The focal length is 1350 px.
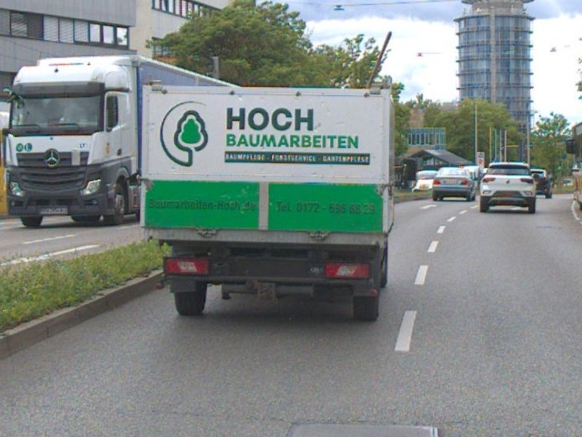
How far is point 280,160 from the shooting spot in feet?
36.8

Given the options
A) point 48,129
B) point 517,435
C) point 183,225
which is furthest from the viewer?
point 48,129

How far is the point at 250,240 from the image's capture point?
11.3 meters

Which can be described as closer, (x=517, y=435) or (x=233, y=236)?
(x=517, y=435)

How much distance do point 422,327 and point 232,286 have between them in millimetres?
1892

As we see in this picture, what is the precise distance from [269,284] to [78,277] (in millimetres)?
3026

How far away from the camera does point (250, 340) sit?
1140cm

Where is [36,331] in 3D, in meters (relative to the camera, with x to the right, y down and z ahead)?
(-2.06, 0.87, 11.07)

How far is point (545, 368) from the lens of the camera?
10323 millimetres

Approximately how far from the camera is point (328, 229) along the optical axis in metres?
11.2

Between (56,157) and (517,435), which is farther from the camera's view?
(56,157)

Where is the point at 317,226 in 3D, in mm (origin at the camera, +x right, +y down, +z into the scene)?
(227, 62, 11259)

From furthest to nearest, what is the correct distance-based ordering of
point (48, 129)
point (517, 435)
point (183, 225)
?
point (48, 129) > point (183, 225) > point (517, 435)

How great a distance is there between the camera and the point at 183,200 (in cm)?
1130

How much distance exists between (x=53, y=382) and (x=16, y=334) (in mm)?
1390

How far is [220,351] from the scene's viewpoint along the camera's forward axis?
1095 centimetres

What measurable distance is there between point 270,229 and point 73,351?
1854 mm

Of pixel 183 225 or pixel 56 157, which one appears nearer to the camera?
pixel 183 225

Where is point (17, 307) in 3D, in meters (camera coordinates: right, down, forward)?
(-2.32, 0.71, 11.60)

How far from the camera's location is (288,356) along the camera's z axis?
423 inches

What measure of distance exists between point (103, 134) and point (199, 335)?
20751 mm

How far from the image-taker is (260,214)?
11.2 m

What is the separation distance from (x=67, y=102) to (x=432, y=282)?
1879cm
